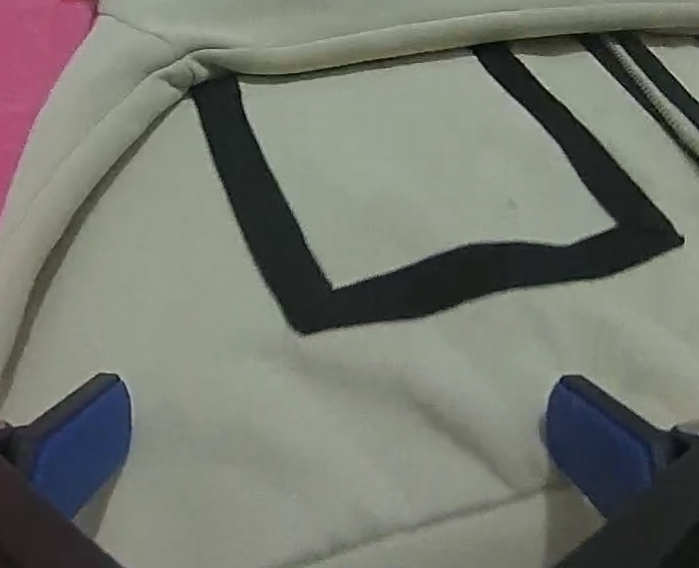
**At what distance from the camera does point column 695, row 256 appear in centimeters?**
approximately 19.6 centimetres

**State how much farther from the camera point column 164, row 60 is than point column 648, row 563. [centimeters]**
approximately 16.8 centimetres

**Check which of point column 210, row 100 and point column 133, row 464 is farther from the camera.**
point column 210, row 100

